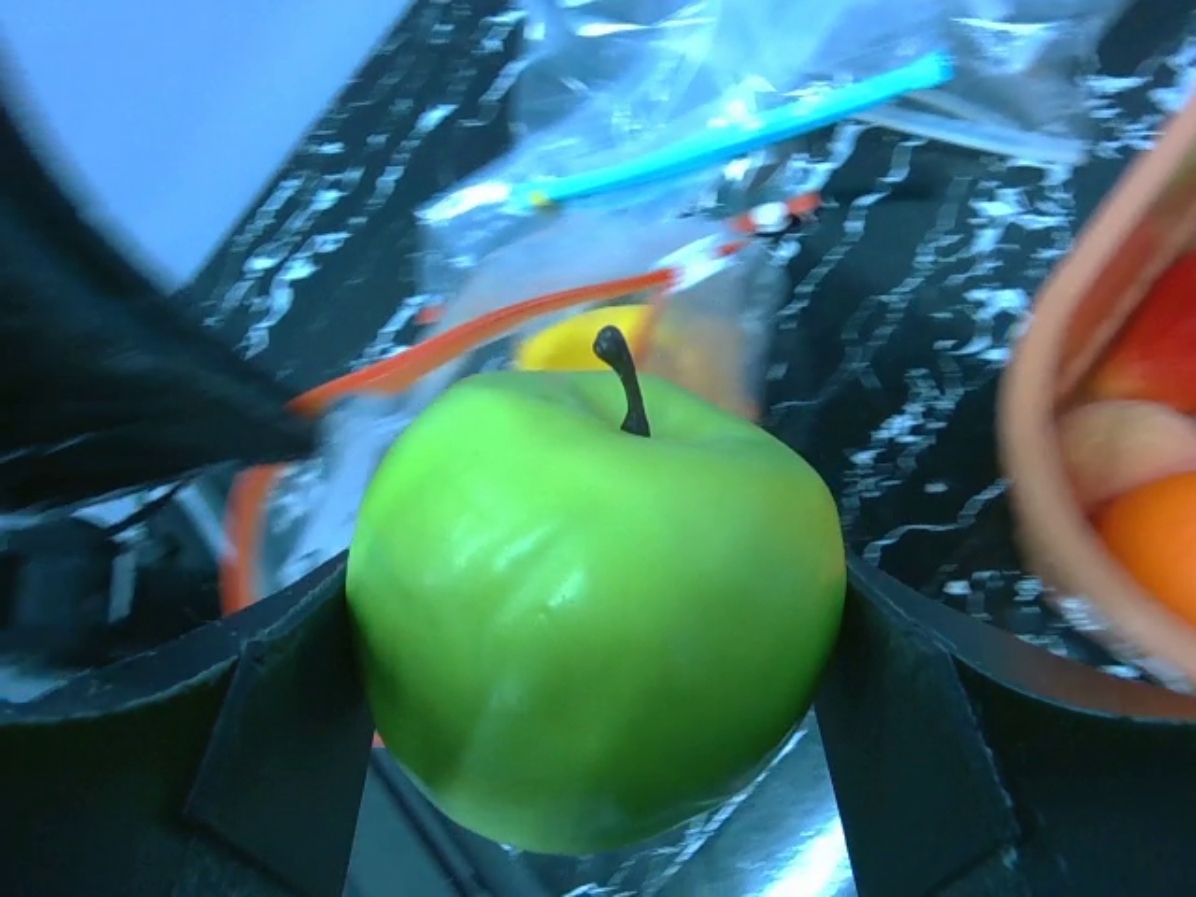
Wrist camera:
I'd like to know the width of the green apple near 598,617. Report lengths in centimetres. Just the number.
7.5

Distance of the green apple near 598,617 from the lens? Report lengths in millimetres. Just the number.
92

